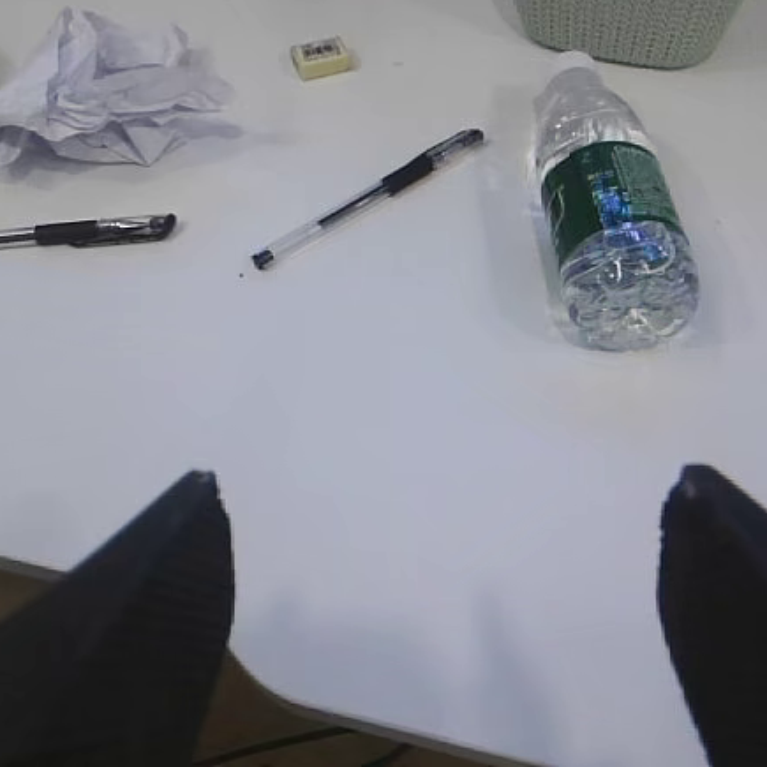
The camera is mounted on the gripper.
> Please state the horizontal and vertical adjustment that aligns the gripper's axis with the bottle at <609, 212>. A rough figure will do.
76 mm to the right and 42 mm down
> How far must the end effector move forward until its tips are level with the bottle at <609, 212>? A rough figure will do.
Approx. 254 mm
